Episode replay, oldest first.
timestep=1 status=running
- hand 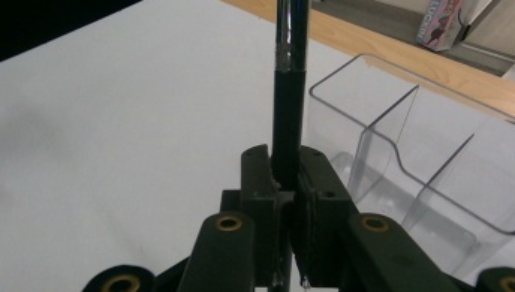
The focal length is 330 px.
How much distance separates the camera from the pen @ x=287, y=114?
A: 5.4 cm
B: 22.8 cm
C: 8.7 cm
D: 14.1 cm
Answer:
C: 8.7 cm
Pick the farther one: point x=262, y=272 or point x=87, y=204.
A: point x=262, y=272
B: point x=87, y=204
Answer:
B: point x=87, y=204
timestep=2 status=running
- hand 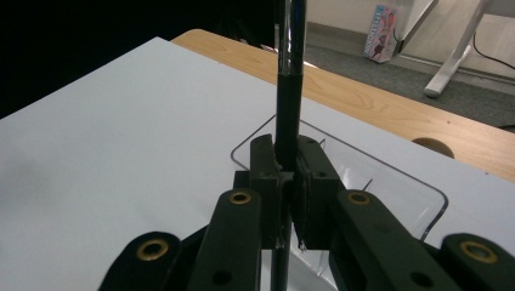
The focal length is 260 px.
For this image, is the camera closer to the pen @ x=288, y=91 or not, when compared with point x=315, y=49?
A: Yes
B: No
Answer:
A: Yes
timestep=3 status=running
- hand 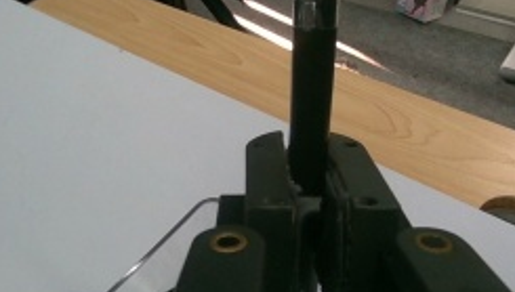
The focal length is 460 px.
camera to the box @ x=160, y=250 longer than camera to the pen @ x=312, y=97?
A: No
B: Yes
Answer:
B: Yes
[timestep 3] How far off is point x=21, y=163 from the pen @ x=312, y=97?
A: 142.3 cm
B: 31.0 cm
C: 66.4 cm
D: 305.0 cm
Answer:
B: 31.0 cm
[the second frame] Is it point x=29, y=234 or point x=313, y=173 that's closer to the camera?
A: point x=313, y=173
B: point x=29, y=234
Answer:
A: point x=313, y=173
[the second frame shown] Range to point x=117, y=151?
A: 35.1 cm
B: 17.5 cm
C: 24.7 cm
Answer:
A: 35.1 cm
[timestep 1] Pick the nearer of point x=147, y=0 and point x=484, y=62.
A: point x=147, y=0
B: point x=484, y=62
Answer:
A: point x=147, y=0
